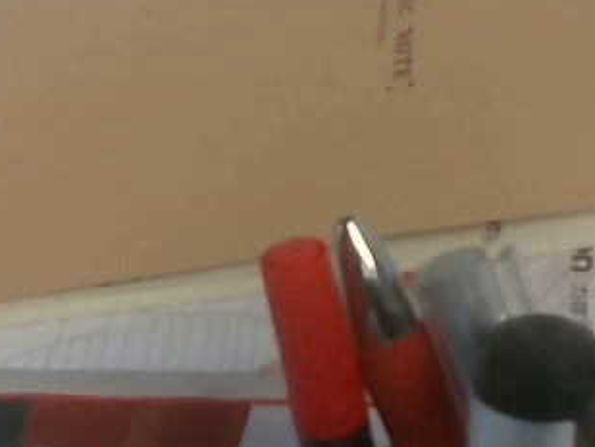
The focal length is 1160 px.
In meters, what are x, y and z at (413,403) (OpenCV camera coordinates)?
(0.015, 0.023, 0.149)

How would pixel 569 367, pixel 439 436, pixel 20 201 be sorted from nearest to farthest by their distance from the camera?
pixel 569 367, pixel 439 436, pixel 20 201

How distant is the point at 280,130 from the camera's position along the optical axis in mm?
272

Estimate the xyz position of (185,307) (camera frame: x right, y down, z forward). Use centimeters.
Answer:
(-2.4, 1.8, 25.4)

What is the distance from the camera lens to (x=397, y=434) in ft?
0.500

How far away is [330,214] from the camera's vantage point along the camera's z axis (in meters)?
0.249

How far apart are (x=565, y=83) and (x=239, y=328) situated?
9.0 cm

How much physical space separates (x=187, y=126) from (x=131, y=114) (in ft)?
0.061

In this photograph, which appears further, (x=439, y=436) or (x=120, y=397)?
(x=120, y=397)

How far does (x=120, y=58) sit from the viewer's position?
312 millimetres

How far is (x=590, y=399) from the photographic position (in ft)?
0.382

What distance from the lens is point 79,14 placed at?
1.095ft

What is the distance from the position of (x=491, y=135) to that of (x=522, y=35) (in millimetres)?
33

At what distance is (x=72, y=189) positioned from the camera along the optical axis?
0.929 feet

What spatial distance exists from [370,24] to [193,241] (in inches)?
2.94

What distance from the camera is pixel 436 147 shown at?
0.253 meters

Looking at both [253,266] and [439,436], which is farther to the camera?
[253,266]

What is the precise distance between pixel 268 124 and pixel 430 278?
0.432ft

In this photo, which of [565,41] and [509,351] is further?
[565,41]

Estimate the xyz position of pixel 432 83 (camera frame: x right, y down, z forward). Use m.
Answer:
(0.031, -0.032, 0.267)

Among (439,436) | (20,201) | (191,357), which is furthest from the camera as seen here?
(20,201)

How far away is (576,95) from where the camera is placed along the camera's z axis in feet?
0.833

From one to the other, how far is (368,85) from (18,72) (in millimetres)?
107
